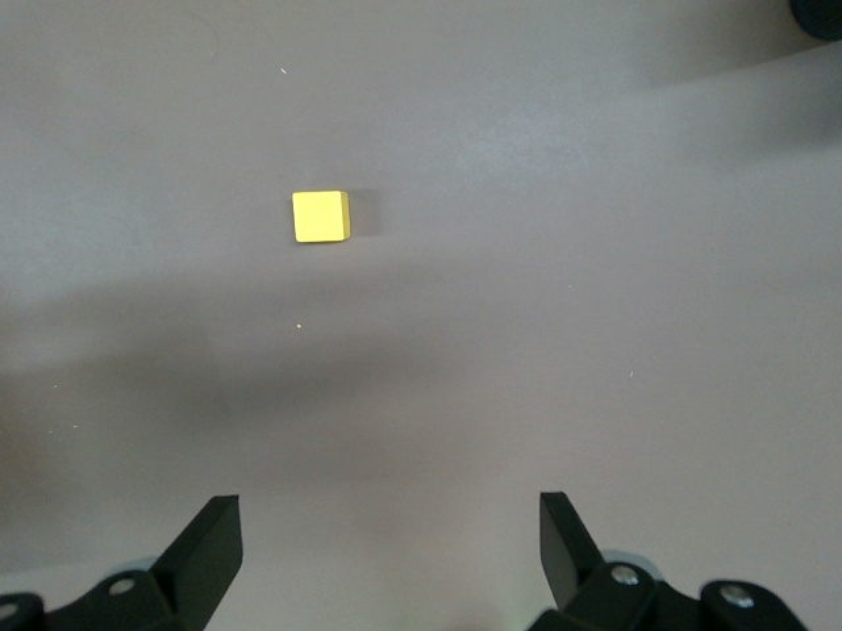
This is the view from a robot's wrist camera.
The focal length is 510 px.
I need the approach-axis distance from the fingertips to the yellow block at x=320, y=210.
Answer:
That'd be 14.3 in.
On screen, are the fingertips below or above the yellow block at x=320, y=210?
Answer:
In the picture, the fingertips are below the yellow block at x=320, y=210.
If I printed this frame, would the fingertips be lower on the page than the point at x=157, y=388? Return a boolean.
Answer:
True.
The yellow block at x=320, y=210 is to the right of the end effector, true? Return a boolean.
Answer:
False
